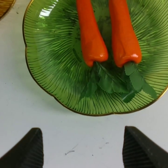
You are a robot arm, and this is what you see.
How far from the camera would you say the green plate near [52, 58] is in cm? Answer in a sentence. The depth is 36 centimeters.
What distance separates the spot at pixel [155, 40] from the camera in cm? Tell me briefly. 35 centimeters or so.
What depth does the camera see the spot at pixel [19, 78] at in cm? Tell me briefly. 37 centimeters.
